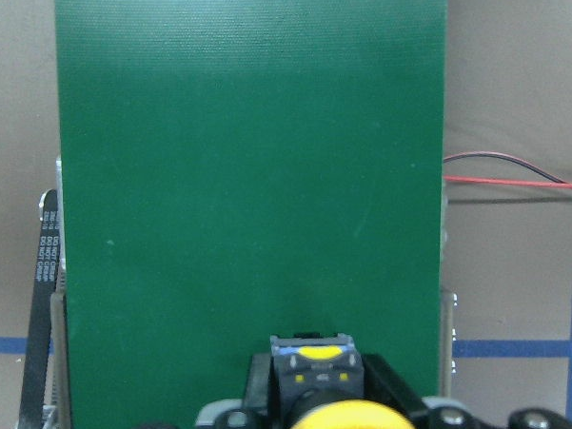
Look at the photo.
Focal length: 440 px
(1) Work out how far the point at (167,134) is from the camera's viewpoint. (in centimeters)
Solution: Roughly 17.2 centimeters from the viewpoint.
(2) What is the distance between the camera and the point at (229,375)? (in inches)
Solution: Roughly 7.1 inches.
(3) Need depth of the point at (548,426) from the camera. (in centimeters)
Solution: Somewhere near 10.1 centimeters.
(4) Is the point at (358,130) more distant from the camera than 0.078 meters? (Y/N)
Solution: Y
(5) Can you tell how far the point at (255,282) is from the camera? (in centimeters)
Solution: Estimated at 17.6 centimeters.
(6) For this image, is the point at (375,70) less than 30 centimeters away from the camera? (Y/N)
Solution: Y
